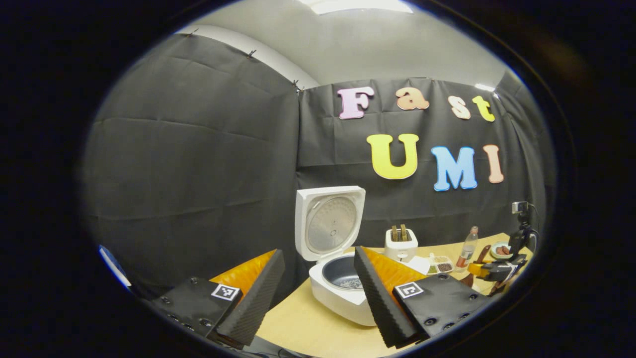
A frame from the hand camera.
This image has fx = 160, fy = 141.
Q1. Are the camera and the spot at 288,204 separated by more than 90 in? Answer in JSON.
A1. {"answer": false}

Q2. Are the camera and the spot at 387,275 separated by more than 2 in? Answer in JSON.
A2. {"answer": true}

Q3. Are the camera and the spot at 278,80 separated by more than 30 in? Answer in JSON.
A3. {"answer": true}

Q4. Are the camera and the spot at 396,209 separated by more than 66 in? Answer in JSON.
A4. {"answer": false}

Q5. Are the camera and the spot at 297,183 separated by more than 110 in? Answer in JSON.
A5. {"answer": false}

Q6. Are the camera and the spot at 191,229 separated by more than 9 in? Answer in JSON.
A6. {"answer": true}

